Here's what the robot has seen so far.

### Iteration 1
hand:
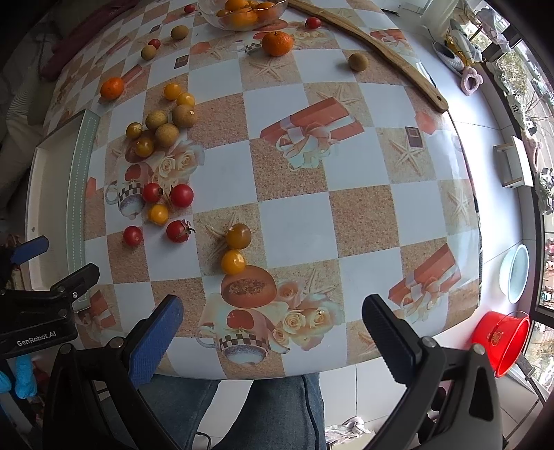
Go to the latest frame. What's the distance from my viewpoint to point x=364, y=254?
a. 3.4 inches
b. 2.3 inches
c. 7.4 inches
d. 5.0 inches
c

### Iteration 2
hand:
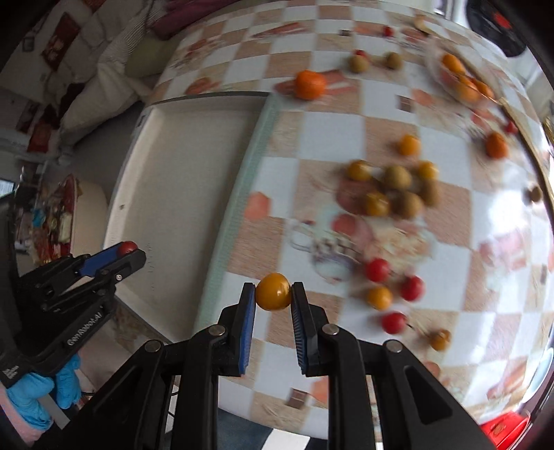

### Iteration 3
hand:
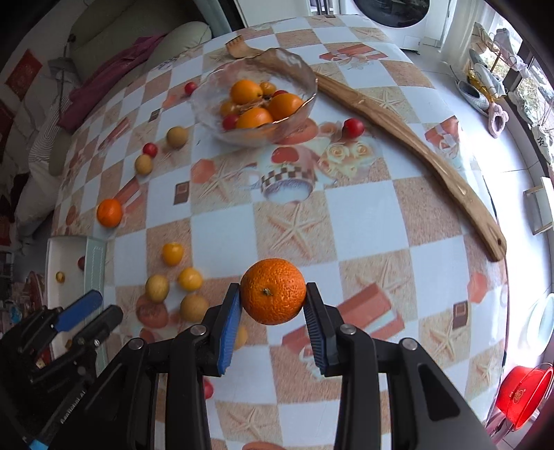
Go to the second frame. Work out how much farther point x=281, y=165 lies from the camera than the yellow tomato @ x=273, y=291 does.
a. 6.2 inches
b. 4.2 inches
b
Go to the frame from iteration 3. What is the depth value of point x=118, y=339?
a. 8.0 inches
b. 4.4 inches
a
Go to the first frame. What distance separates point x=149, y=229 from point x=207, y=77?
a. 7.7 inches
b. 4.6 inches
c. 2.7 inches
a
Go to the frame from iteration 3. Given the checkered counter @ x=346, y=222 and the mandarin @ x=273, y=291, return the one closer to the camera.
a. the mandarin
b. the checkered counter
a
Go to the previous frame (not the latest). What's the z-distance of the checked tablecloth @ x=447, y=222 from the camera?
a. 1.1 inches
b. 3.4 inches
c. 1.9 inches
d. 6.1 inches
d
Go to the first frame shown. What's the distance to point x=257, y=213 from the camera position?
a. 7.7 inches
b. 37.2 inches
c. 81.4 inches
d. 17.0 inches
a
